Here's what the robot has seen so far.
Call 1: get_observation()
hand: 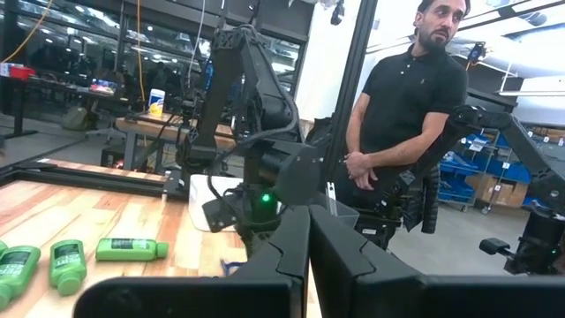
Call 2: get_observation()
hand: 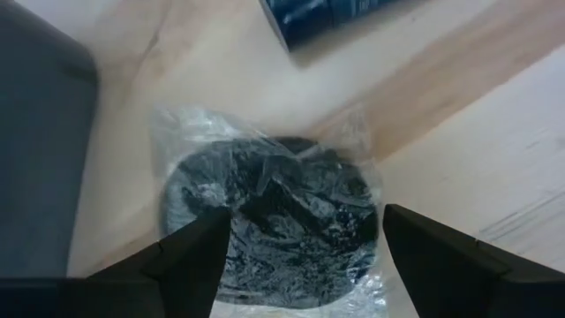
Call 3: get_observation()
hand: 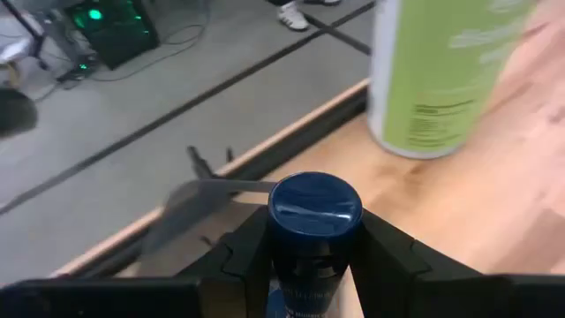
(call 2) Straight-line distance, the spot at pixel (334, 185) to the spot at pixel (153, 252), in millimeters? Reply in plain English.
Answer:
It's about 78 millimetres.
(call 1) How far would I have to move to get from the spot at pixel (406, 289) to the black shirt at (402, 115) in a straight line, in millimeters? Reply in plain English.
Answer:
~1045 millimetres
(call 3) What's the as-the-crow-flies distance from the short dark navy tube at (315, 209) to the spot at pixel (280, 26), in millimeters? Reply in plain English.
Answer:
Around 2261 millimetres, point to point.
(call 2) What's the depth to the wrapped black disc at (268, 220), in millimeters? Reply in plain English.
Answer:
It's about 130 millimetres away.
